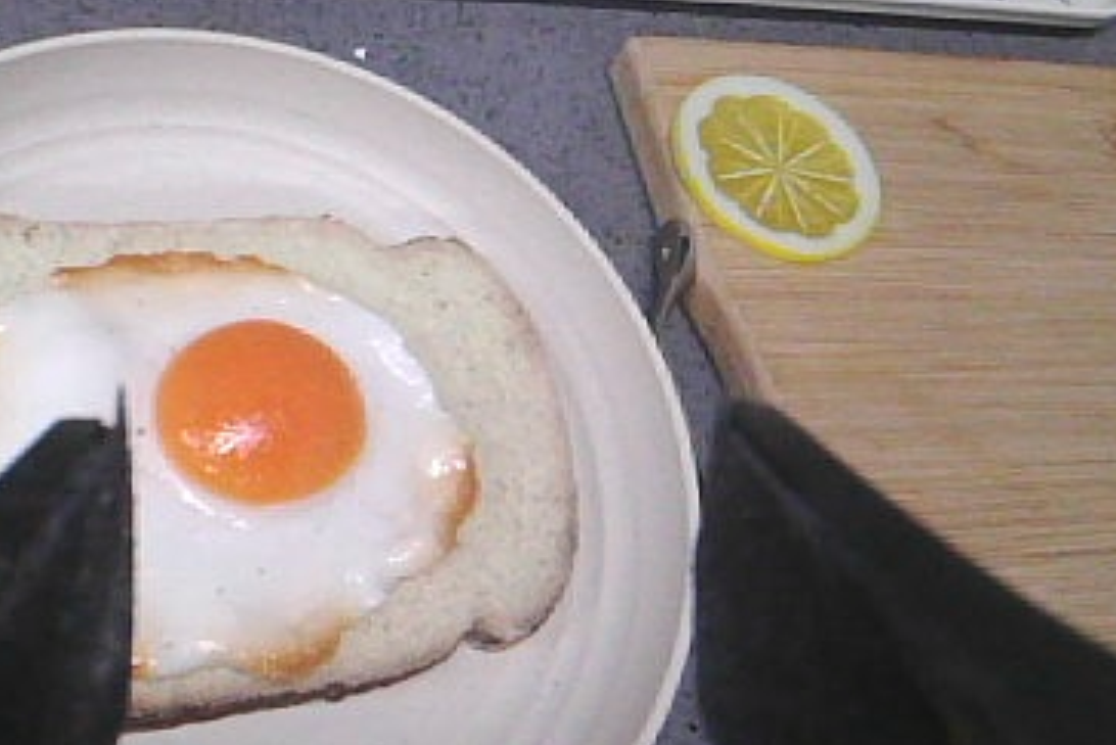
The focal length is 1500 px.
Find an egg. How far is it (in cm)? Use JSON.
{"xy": [295, 446], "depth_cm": 29.3}
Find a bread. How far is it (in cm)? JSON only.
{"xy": [452, 308], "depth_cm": 33.4}
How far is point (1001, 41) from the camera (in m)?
0.48
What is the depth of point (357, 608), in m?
0.28
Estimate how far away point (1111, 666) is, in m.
0.08
